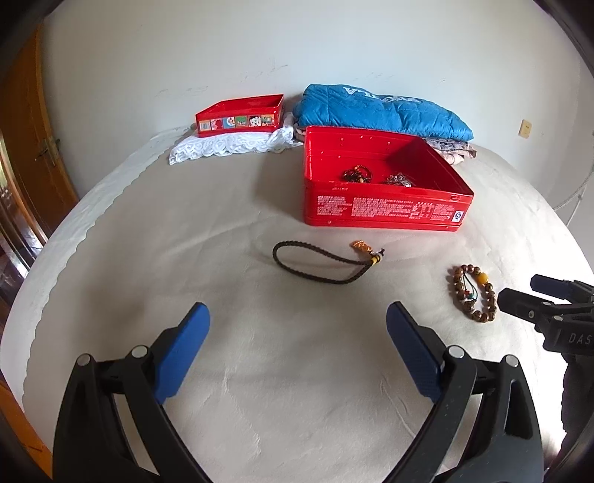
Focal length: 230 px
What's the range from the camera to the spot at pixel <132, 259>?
It's 258 mm away.
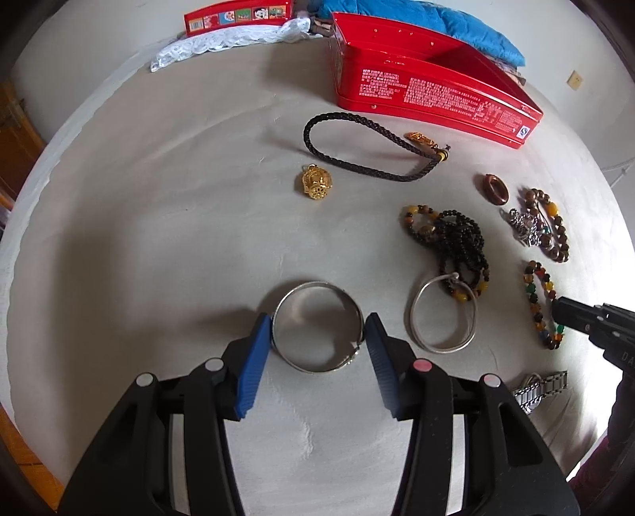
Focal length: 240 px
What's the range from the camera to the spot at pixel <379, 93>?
It's 179 mm away.
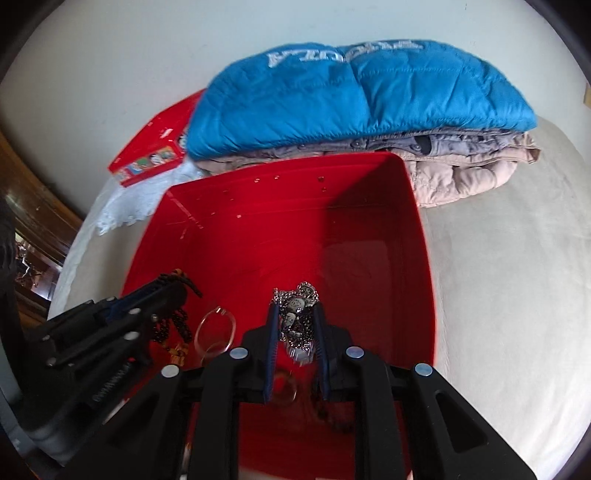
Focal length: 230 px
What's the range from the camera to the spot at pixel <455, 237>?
It's 176 mm away.
